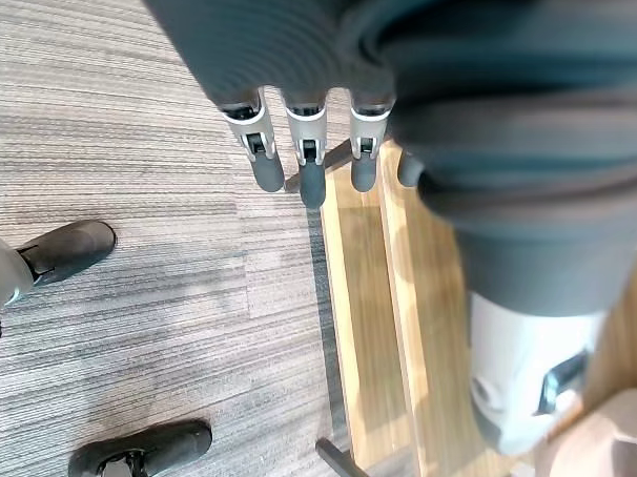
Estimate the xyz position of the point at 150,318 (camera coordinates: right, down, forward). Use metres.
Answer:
(-0.261, 0.125, 0.507)

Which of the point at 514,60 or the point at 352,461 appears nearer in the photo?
the point at 514,60

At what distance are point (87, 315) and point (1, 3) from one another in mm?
457

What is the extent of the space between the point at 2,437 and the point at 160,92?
0.535m

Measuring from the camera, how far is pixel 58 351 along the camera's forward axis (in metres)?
0.455

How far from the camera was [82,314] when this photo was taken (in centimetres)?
47.0

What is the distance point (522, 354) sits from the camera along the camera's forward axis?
61 millimetres

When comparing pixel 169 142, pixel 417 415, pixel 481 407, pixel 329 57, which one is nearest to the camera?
pixel 329 57

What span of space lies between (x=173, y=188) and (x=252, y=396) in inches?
15.17

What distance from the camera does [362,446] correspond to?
552mm

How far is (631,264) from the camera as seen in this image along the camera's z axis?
0.054 metres

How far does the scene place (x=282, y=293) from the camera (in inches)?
24.00

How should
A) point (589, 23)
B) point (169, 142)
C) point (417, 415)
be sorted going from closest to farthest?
point (589, 23)
point (417, 415)
point (169, 142)

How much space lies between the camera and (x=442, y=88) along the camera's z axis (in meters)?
0.048

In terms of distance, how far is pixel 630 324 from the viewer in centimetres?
32.9

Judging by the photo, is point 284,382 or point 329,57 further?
point 284,382

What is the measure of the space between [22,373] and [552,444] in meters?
0.615

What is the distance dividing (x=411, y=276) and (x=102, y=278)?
1.462 ft

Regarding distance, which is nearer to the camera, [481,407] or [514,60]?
[514,60]

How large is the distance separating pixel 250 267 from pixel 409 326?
0.313 meters

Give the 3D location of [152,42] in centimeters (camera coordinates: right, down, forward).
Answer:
(-27.2, -32.3, 54.0)

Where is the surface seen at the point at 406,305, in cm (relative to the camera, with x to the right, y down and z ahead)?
(11.0, 8.3, 38.9)

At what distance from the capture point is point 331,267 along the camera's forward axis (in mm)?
557
